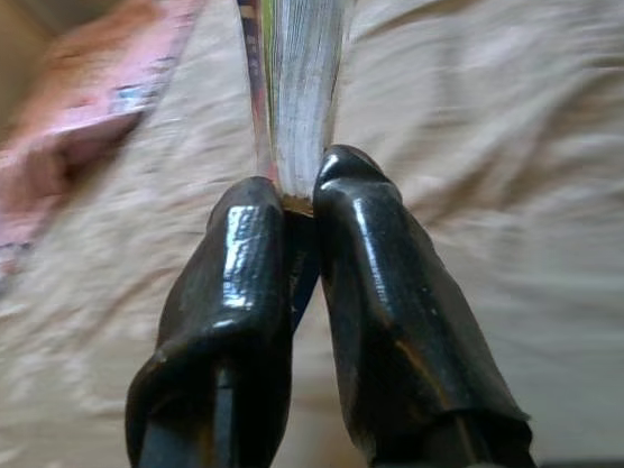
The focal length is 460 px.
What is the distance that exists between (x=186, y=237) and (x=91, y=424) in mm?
226

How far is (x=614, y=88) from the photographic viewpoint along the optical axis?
0.360m

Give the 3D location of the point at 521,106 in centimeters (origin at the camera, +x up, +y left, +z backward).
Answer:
(11.3, -18.4, -39.9)

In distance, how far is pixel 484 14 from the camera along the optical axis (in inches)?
20.30

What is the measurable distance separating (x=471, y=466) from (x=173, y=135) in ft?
2.584

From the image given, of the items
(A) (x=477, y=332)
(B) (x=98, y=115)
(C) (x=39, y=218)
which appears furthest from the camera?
(B) (x=98, y=115)

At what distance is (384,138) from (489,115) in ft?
0.345

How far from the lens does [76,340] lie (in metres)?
0.529

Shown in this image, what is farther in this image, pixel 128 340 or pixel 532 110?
pixel 128 340

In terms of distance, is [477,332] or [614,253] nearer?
[477,332]

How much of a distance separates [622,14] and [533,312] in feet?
1.025

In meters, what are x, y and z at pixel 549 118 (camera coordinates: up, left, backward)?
(0.095, -0.195, -0.372)

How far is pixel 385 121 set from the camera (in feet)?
1.601

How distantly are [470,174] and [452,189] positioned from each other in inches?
0.75

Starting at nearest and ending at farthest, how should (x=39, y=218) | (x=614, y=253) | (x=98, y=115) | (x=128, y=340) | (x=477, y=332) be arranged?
(x=477, y=332), (x=614, y=253), (x=128, y=340), (x=39, y=218), (x=98, y=115)

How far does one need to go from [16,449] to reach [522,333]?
1.666ft

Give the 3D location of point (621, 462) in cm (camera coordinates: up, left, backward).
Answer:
(-3.1, -4.1, -6.1)

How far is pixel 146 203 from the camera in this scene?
2.203 ft

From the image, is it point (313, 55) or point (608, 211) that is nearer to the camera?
point (313, 55)

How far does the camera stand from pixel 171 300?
0.069 m

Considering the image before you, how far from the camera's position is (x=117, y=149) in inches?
33.87

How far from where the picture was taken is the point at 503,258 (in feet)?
1.048

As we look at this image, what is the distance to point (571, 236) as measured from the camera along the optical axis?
305 mm
